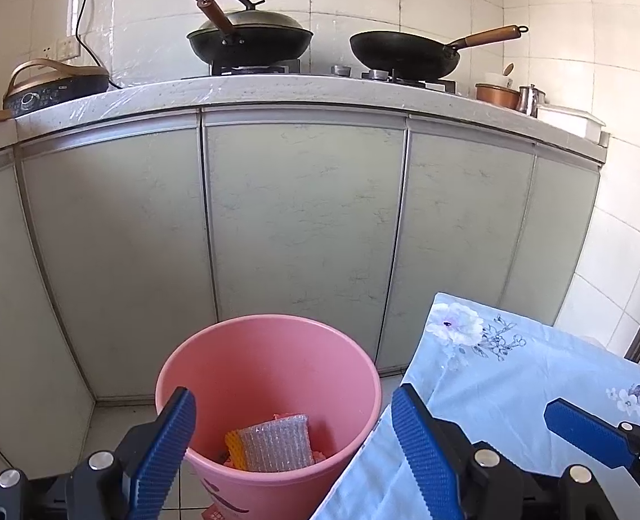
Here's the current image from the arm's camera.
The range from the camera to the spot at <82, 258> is 59 cm.
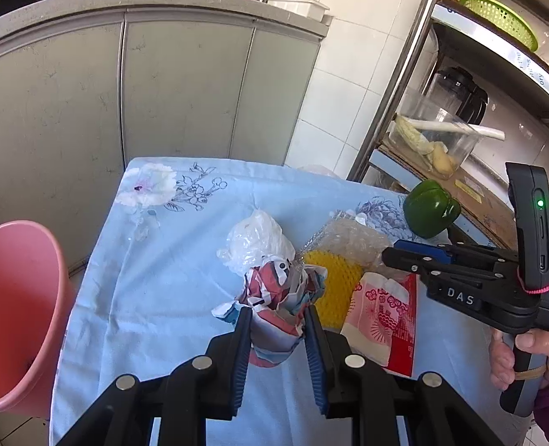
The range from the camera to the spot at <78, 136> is 44 cm.
